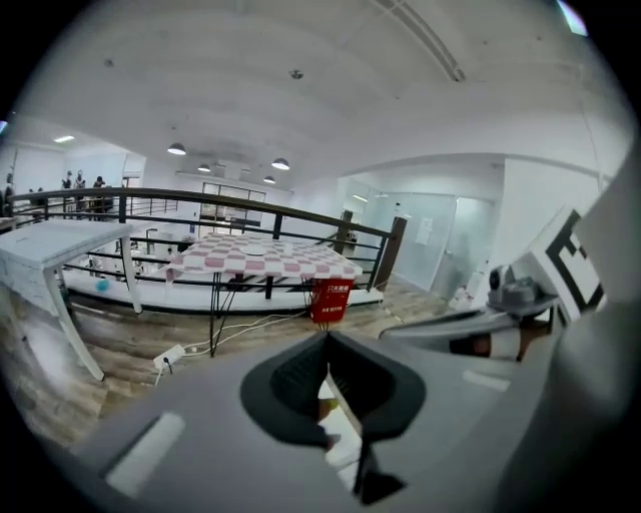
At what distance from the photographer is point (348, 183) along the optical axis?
3.94 metres

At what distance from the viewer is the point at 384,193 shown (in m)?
4.44

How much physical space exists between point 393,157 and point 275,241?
2.18 m

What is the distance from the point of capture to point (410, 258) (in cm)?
359.3

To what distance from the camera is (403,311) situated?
78.58 inches

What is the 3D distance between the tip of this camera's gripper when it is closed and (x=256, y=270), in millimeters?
618

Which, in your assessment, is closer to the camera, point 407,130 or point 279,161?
point 407,130

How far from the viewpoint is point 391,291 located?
2.68 m

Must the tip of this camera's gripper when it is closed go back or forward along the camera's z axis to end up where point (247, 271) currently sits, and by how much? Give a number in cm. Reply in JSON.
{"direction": "forward", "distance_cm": 51.6}

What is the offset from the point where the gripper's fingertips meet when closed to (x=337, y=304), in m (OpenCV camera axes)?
(0.121, 0.413, 1.321)

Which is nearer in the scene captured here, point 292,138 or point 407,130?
point 407,130

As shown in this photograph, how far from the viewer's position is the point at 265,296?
1429mm

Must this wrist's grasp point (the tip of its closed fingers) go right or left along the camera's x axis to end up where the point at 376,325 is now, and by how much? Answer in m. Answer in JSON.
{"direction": "right", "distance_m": 0.580}

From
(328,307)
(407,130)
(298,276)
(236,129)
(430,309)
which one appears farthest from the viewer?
(236,129)

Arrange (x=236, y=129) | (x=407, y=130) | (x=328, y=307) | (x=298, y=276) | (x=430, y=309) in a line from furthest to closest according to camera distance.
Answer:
(x=236, y=129)
(x=430, y=309)
(x=407, y=130)
(x=328, y=307)
(x=298, y=276)

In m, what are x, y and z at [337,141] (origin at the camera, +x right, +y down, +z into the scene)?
(0.344, -3.002, 3.388)

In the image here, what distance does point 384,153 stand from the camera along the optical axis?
6.961ft

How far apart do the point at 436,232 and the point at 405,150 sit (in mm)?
2147

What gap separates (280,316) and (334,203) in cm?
336.5

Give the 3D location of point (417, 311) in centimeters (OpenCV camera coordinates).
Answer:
(145.2, 85.4, 206.2)

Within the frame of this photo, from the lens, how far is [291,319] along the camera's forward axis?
4.552ft

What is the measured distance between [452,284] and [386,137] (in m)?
3.16

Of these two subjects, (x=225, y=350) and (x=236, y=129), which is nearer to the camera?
(x=225, y=350)

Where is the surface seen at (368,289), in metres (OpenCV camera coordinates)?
(0.634, 0.470, 2.093)

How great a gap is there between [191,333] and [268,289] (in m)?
0.77

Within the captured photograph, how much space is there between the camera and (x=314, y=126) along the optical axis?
3.21m

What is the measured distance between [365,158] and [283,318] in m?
2.96
